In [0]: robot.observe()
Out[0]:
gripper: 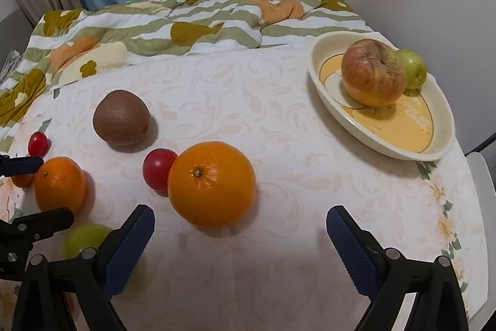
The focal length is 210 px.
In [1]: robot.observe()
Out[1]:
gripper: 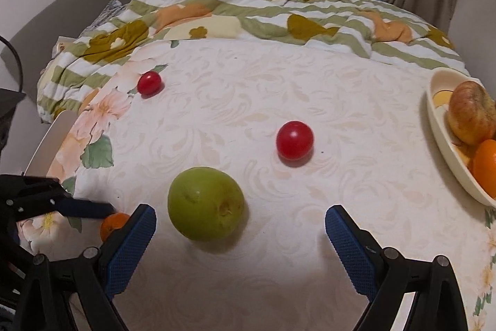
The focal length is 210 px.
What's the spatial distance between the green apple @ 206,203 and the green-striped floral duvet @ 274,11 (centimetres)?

75.7cm.

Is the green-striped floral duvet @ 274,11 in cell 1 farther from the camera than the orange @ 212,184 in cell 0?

Yes.

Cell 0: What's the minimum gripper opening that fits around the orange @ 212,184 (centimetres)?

5.6cm.

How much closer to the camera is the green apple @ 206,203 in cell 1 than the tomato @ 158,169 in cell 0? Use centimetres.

2.7cm.

